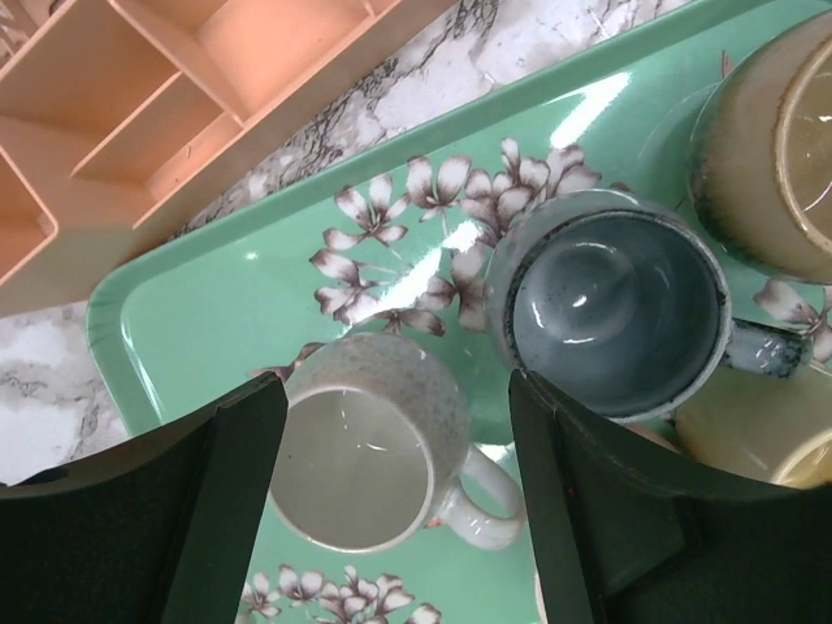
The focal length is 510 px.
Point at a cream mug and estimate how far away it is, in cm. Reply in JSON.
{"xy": [377, 449], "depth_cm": 29.7}
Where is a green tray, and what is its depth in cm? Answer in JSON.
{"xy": [217, 306], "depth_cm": 30.5}
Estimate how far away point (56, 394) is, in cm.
34.1
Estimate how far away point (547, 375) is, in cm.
24.5
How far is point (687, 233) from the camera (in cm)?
17.4
